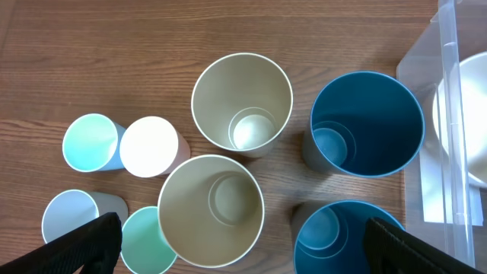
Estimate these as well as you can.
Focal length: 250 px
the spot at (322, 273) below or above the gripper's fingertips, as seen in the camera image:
below
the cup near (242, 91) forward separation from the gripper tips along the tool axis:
229 millimetres
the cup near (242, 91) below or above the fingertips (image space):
above
